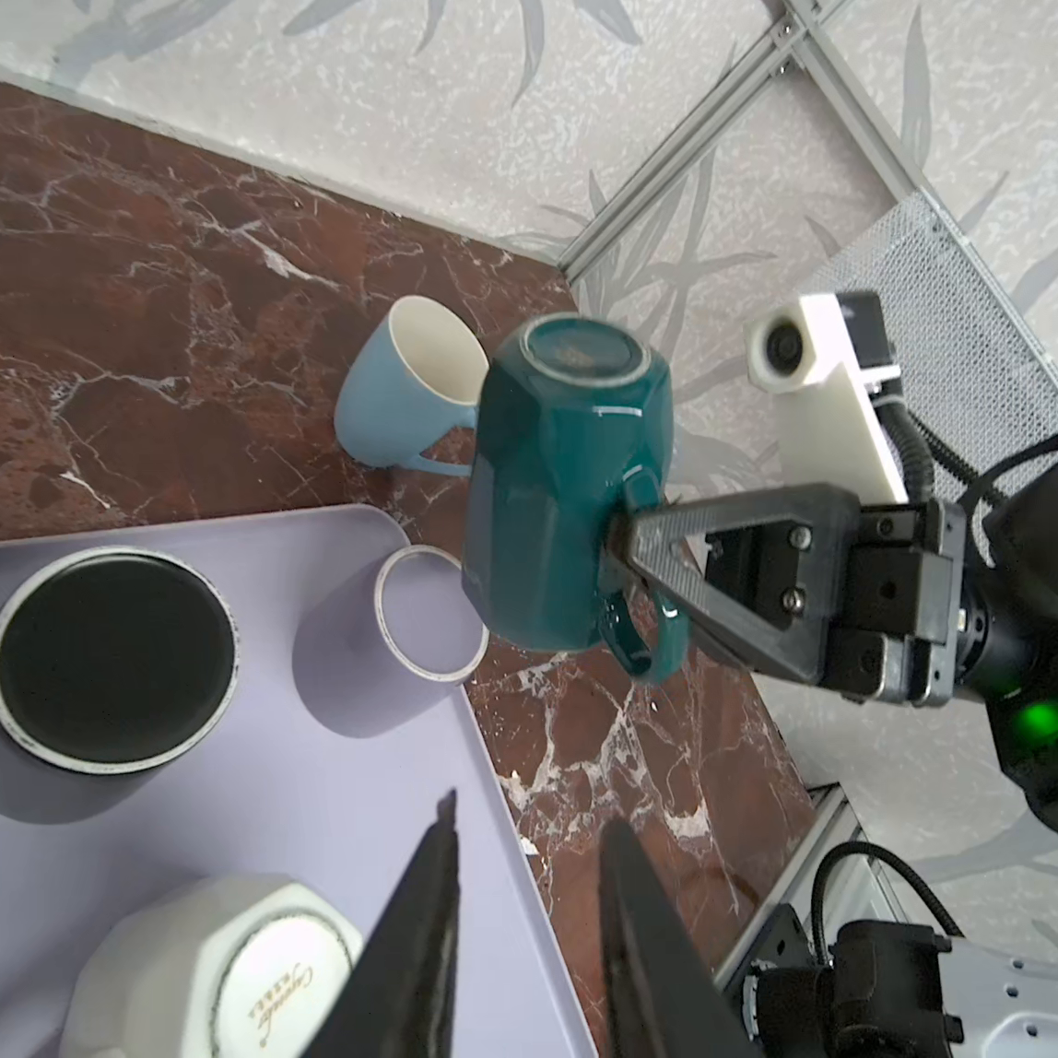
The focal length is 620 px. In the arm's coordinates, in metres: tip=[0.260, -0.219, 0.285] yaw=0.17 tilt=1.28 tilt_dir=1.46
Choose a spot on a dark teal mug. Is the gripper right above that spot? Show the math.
Dark teal mug: pixel (578, 392)
Where the gripper would land: (153, 963)
Gap right in the picture ≈ 0.031 m
Gap up in the picture ≈ 0.134 m
Picture right, in the arm's axes = (cos(yaw), sin(yaw)) = (cos(0.17), sin(0.17)) = (0.986, 0.169)
Picture up, in the arm's axes = (-sin(yaw), cos(yaw)) = (-0.169, 0.986)
Move = gap right * picture right + gap up * picture up = 0.031 * (0.986, 0.169) + 0.134 * (-0.169, 0.986) = (0.008, 0.137) m
New position = tip + move = (0.260, -0.219) + (0.008, 0.137) = (0.268, -0.082) m
Length of the move = sqrt(0.008^2 + 0.137^2) = 0.137 m
Lined up (within 0.02 m)? 0.137 >= 0.02, so no
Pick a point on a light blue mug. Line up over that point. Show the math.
Light blue mug: pixel (413, 383)
Where the gripper would land: (153, 963)
Gap right in the picture ≈ 0.046 m
Gap up in the picture ≈ 0.286 m
Picture right, in the arm's axes = (cos(yaw), sin(yaw)) = (cos(0.17), sin(0.17)) = (0.986, 0.169)
Picture up, in the arm's axes = (-sin(yaw), cos(yaw)) = (-0.169, 0.986)
Move = gap right * picture right + gap up * picture up = 0.046 * (0.986, 0.169) + 0.286 * (-0.169, 0.986) = (-0.003, 0.290) m
New position = tip + move = (0.260, -0.219) + (-0.003, 0.290) = (0.257, 0.071) m
Length of the move = sqrt((-0.003)^2 + 0.290^2) = 0.290 m
Lined up already (within 0.02 m)? 0.290 >= 0.02, so no
